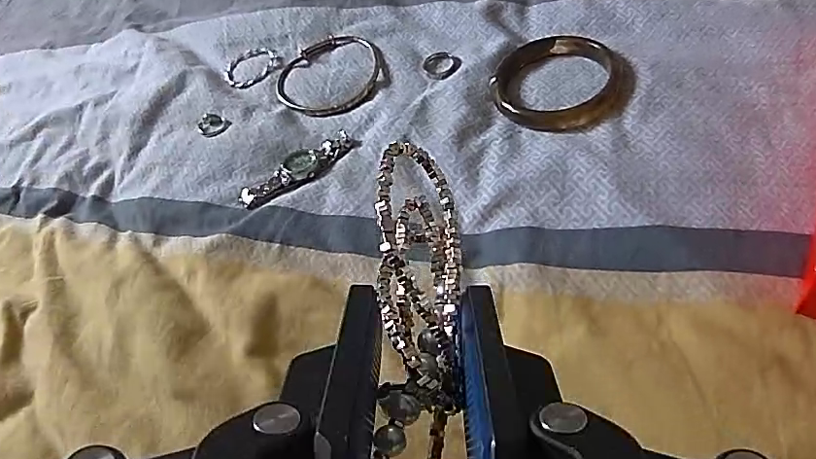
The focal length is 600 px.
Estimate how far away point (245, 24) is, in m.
0.448
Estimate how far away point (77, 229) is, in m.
0.333
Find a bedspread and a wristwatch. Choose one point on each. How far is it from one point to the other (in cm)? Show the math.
Bedspread: at (115, 315), depth ~ 27.9 cm
Wristwatch: at (299, 166), depth ~ 33.7 cm
Gap across the image ~ 12.1 cm
Depth gap = 33.7 - 27.9 = 5.8 cm
Straight-line distance = sqrt(gap across the image**2 + depth gap**2) = sqrt(12.1**2 + 5.8**2) = 13.4 cm
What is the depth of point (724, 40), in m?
0.331
